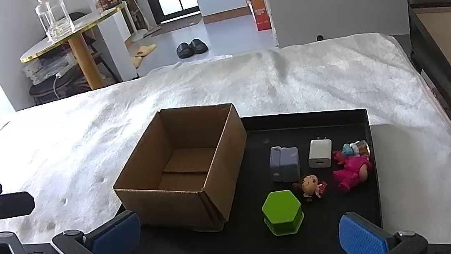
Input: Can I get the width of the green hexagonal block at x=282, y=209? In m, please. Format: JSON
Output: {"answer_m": 0.049}
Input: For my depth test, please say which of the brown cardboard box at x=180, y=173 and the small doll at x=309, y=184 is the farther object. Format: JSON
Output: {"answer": "brown cardboard box"}
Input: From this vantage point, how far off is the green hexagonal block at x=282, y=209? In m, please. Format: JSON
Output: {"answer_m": 0.378}
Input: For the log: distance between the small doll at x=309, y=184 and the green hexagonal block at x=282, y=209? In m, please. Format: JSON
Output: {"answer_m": 0.068}
